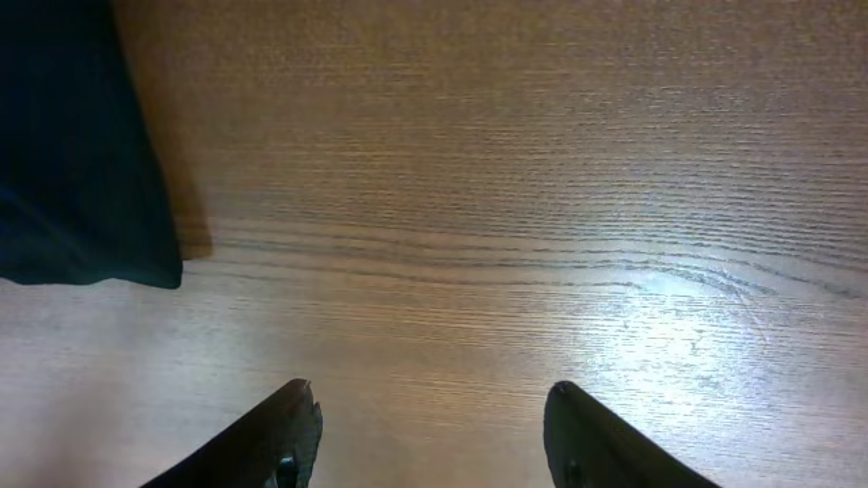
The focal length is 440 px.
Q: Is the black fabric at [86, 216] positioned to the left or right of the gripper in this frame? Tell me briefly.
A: Left, no doubt.
